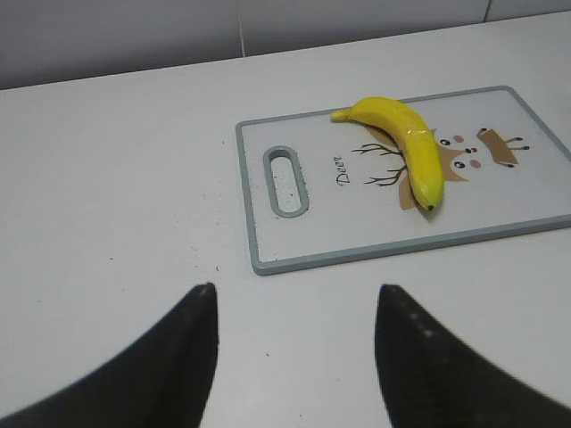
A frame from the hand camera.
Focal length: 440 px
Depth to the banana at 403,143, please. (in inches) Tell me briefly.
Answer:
The camera is 19.5 inches from the banana at 403,143.
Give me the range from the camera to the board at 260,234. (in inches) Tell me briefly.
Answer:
About 17.6 inches from the camera.
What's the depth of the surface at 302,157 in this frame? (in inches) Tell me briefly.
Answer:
Its depth is about 20.6 inches.
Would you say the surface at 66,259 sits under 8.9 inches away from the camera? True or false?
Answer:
false
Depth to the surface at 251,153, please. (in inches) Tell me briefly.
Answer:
Somewhere near 20.9 inches.
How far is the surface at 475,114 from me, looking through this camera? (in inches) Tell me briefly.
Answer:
Estimated at 22.0 inches.
